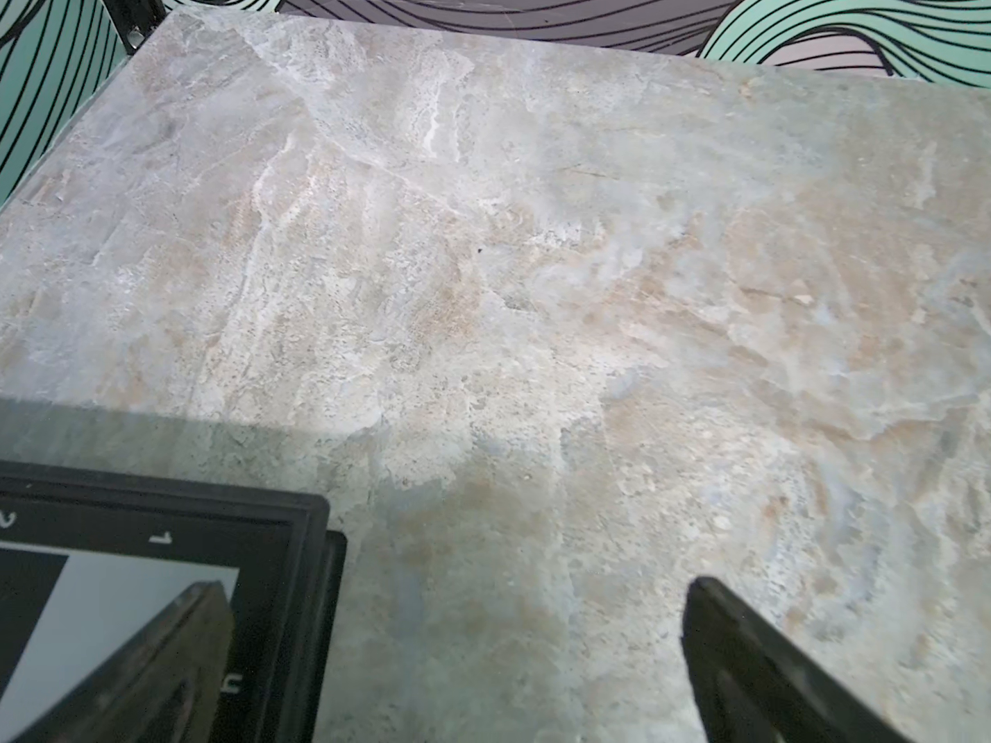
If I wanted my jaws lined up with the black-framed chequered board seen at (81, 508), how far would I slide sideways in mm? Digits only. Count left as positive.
91
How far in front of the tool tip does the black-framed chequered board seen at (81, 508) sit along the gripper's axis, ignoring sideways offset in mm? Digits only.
22
